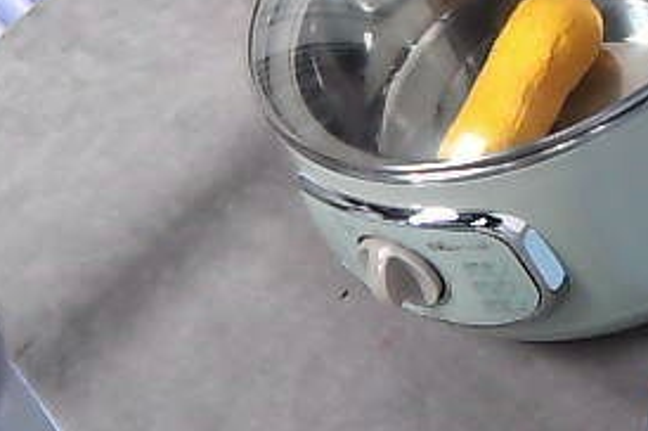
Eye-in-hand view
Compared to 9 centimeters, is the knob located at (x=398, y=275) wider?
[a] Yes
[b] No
b
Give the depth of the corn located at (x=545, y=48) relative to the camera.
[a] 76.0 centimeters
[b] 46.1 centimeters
b
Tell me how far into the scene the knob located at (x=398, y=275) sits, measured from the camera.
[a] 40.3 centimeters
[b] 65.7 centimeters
a
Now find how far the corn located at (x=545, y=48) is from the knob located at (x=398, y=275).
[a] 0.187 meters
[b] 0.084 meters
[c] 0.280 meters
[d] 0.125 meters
d
